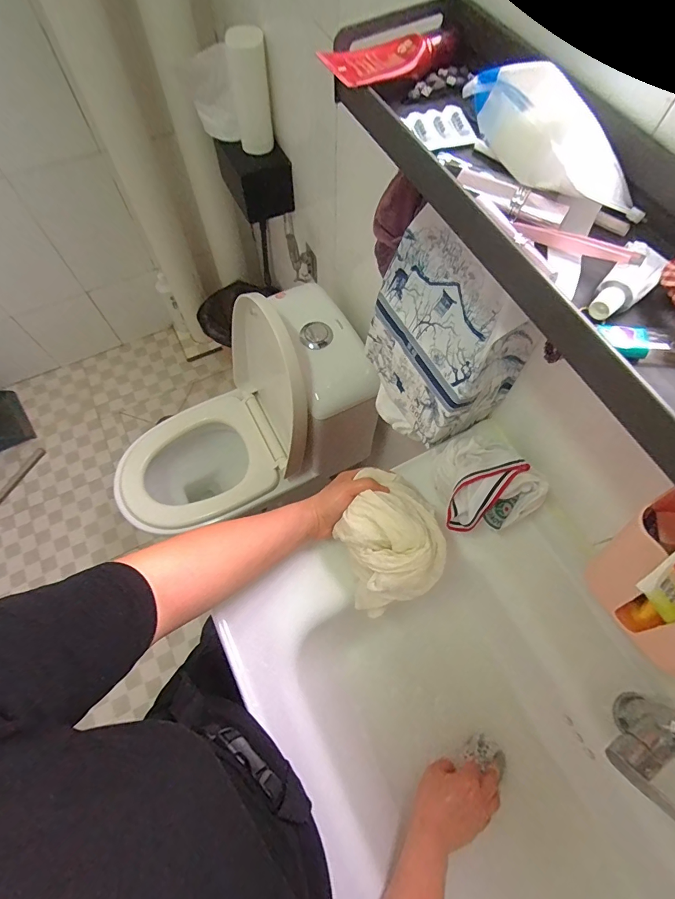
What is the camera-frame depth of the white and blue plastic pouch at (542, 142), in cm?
29.4
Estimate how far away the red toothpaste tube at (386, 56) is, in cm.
37.8
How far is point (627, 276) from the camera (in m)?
0.28
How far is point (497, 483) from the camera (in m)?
0.51
